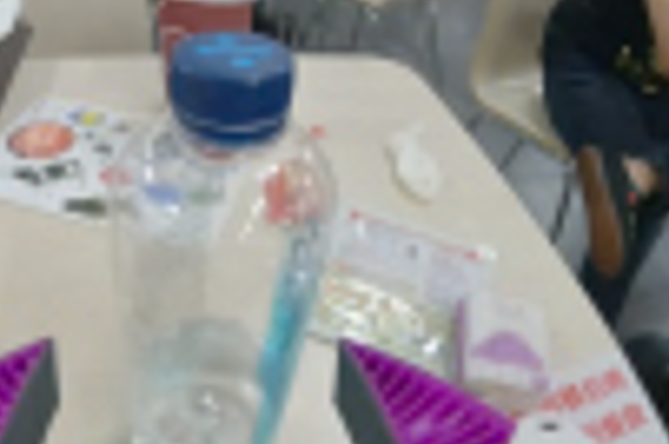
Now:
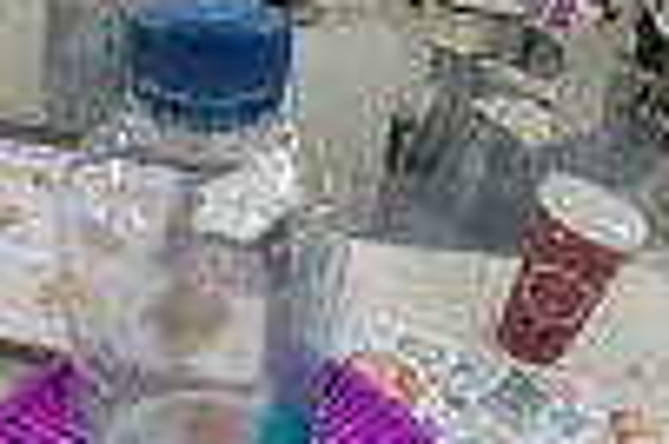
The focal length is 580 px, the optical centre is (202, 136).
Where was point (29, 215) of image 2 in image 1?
out of view
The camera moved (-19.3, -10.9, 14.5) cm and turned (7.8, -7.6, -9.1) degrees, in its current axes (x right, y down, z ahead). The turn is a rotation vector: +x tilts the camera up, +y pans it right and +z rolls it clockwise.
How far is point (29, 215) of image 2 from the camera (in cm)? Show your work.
Same point in image 1: out of view, so can't triangulate
Depth by eye ≈ 46.2 cm
